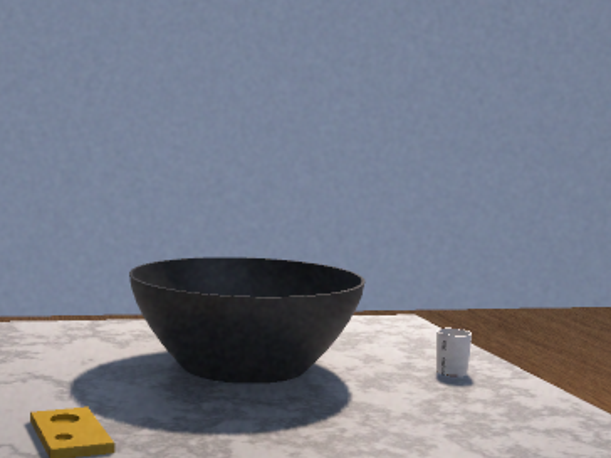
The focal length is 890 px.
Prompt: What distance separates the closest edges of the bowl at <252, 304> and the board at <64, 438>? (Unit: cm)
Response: 12.6

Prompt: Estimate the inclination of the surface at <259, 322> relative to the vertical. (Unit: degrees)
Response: 22

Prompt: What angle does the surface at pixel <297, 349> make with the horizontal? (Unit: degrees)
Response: 56

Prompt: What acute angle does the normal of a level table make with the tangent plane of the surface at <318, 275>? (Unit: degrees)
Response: 14

